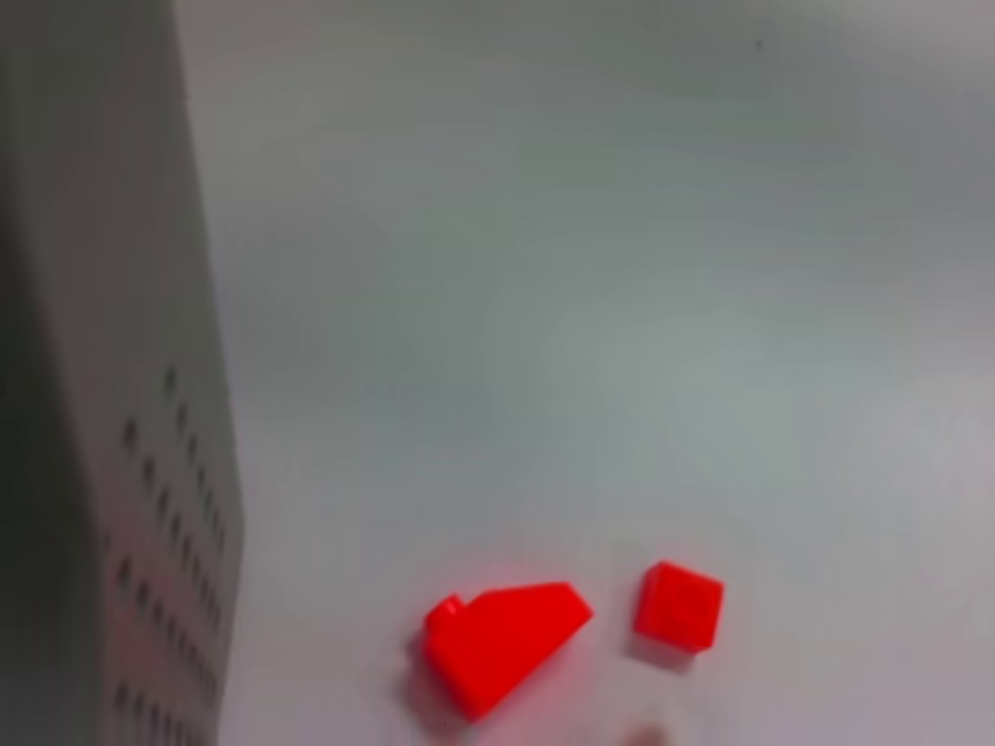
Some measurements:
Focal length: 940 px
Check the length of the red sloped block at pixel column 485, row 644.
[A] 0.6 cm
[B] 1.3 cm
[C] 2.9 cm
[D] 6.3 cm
C
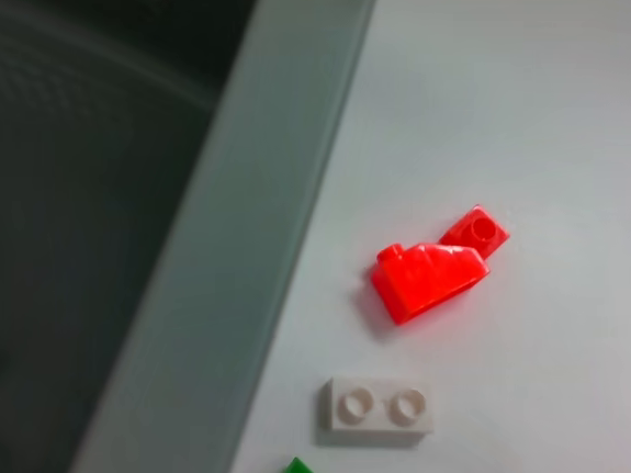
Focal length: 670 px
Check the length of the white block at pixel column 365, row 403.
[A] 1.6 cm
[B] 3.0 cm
B
